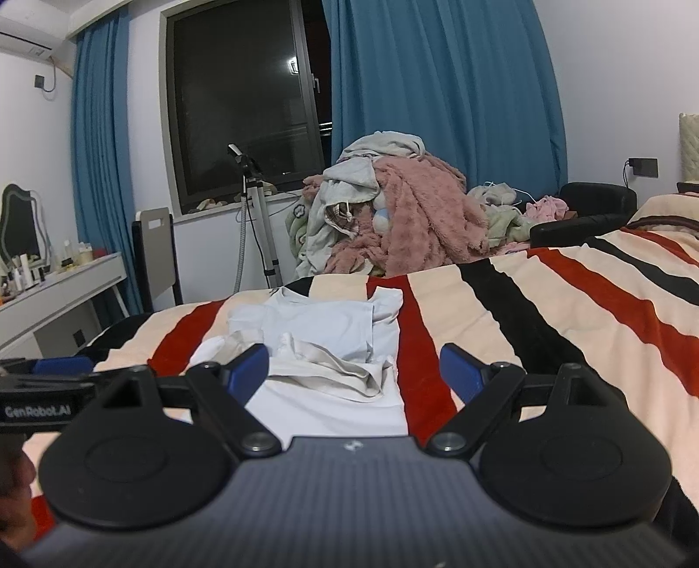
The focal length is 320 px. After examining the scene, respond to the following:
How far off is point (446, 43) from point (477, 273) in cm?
161.8

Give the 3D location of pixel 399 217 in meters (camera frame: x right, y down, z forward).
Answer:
(0.174, -0.190, 1.200)

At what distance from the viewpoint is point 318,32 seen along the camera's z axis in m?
1.669

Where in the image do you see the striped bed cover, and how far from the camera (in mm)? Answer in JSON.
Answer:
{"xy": [568, 306], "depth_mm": 500}

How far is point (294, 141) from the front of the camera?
6.044ft

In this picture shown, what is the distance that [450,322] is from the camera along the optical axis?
1.782 feet

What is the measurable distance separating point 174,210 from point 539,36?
2677 millimetres

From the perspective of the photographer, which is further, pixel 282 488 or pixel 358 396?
pixel 358 396

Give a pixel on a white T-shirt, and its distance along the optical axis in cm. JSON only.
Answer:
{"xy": [332, 332], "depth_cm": 51.4}

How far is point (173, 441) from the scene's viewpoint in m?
0.049

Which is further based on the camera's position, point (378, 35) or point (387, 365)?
point (378, 35)

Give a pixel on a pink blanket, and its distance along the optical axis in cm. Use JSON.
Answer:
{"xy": [406, 214], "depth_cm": 119.1}

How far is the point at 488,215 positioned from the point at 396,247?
0.476 metres

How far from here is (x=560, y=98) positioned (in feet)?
5.218

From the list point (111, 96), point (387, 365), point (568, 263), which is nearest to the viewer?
point (387, 365)

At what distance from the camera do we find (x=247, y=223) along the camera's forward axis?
1631 mm

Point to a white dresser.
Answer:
[57,289]

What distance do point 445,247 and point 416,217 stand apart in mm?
161

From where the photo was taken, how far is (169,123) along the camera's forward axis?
1.696m

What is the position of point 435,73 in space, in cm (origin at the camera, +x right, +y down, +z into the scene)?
(47.6, -112.6, 158.7)

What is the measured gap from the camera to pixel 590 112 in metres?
1.347
